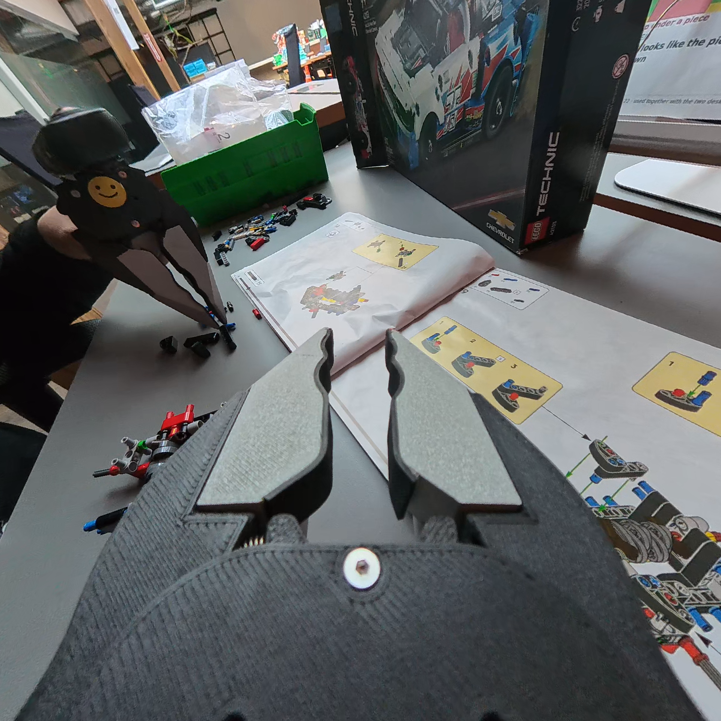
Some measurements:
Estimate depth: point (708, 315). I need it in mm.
approximately 191 mm
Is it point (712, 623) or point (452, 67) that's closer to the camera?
point (712, 623)
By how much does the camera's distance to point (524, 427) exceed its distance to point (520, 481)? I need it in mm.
approximately 103 mm
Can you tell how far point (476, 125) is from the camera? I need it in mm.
approximately 276 mm
